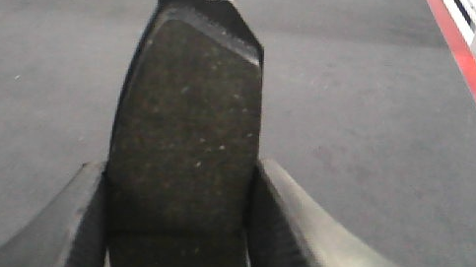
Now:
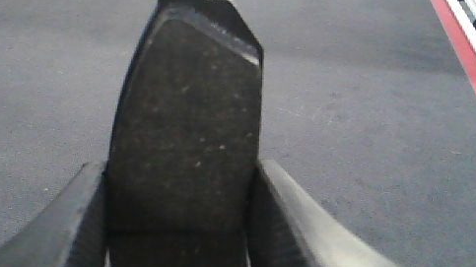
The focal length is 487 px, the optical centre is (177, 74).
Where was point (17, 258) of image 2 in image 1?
on the gripper
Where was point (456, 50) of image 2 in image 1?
[441, 28]
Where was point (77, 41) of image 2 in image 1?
[97, 21]
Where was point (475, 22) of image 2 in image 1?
[459, 3]
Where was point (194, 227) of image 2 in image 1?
moved
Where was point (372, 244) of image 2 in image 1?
[361, 178]
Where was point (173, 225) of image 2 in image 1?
moved
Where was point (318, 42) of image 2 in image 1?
[316, 22]
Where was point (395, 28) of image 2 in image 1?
[387, 9]
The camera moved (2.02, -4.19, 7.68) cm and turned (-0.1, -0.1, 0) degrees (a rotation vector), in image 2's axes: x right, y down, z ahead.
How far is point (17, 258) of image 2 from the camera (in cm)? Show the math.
In image 1: it moves with the camera, so can't triangulate
Depth ≈ 7.6 cm
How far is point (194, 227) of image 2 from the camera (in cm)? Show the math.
In image 1: it moved, so can't triangulate
Depth ≈ 13.2 cm
